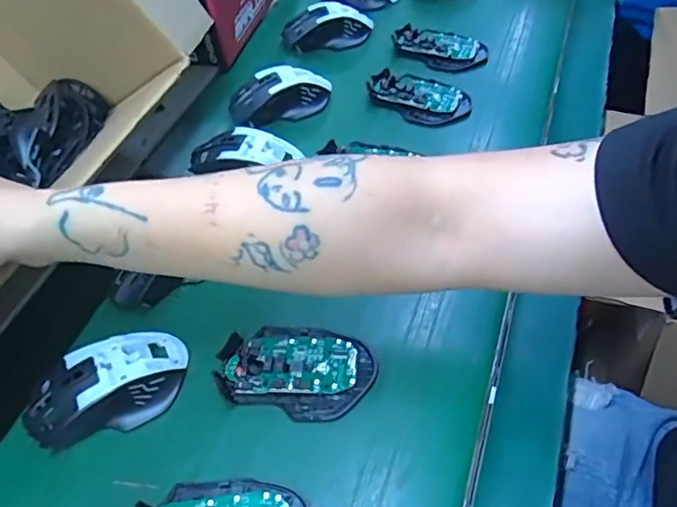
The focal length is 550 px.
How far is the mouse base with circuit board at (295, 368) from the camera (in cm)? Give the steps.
Edges: (221, 350), (368, 392)
Real size ≈ 11.7 cm
Apparent size = √((368 − 221)² + (392 − 350)²) = 153 px
Depth = focal length × real size / apparent size = 550 × 11.7 / 153 = 42.1 cm
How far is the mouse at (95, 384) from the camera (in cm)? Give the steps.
Edges: (23, 416), (189, 360)
Real size ≈ 13.0 cm
Apparent size = √((189 − 23)² + (416 − 360)²) = 175 px
Depth = focal length × real size / apparent size = 550 × 13.0 / 175 = 40.9 cm
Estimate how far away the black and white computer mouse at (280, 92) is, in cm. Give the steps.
Edges: (229, 102), (332, 86)
Real size ≈ 11.5 cm
Apparent size = √((332 − 229)² + (102 − 86)²) = 104 px
Depth = focal length × real size / apparent size = 550 × 11.5 / 104 = 60.8 cm
